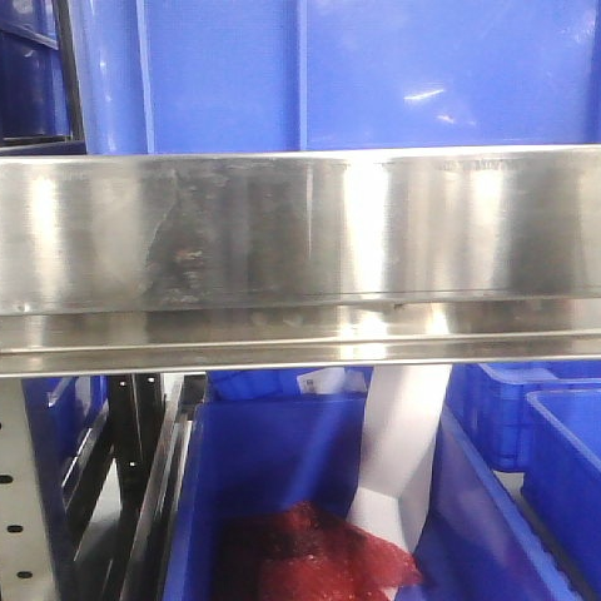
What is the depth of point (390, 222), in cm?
27.3
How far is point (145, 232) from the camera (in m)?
0.27
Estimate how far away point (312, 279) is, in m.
0.28
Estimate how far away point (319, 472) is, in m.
0.91
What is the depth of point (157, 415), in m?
1.26
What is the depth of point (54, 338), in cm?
31.2
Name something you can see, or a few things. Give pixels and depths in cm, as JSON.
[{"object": "blue bin with red bag", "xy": [241, 455], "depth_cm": 90.7}, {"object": "blue bin", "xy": [592, 485], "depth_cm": 76.1}, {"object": "blue crate", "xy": [492, 400], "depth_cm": 101.3}]
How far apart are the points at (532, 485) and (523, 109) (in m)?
0.79
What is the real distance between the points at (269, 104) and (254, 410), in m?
0.67
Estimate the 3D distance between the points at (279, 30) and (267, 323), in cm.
13.8
